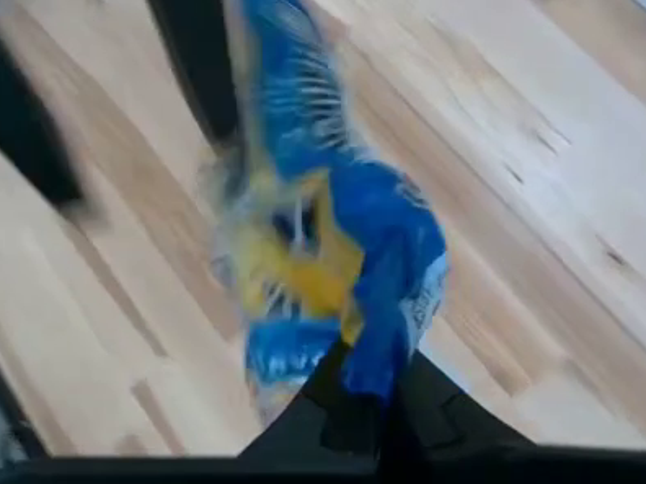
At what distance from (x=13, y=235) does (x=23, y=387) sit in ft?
0.424

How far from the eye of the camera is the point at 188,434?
38.5cm

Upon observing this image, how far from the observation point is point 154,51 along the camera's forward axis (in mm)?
420

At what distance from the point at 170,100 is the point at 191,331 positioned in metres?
0.180

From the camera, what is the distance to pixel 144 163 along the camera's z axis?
0.414 m

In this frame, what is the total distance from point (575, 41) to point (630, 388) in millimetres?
214

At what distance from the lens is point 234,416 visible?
0.376 meters

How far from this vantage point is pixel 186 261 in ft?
1.301

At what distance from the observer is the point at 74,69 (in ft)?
1.451

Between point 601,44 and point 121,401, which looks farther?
point 121,401

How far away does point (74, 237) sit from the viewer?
1.399ft

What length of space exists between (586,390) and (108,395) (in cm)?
34.0

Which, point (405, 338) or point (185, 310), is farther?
point (185, 310)

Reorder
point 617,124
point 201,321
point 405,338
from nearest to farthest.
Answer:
1. point 405,338
2. point 617,124
3. point 201,321

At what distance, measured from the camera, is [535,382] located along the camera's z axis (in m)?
0.324

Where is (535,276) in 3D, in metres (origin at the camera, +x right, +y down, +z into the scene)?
(0.132, 0.021, 0.330)

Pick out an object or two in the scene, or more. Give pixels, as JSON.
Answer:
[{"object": "packet", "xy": [310, 243]}]

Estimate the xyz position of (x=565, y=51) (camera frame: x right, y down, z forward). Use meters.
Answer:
(0.152, -0.119, 0.337)
